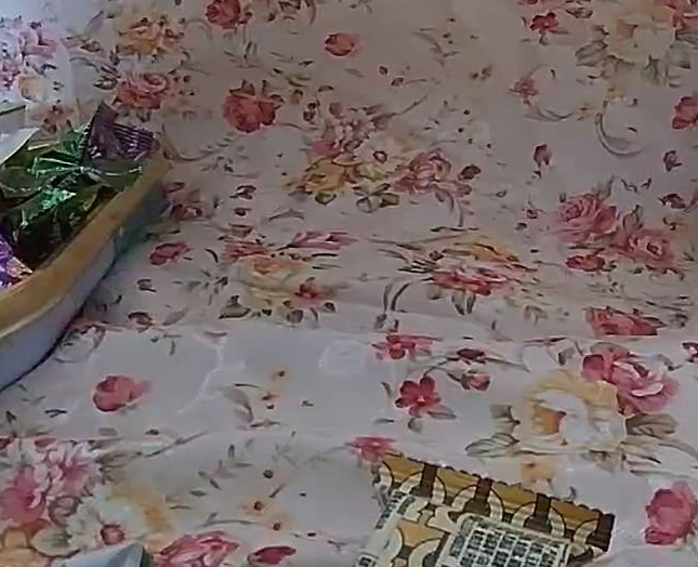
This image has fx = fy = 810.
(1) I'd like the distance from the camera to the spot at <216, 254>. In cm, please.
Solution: 30.8
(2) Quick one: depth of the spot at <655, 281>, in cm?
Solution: 30.0
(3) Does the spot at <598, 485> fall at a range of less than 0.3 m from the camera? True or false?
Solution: True
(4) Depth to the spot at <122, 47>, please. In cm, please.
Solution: 36.1
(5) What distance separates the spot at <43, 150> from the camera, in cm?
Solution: 28.1
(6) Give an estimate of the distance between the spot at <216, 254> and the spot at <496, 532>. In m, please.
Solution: 0.198
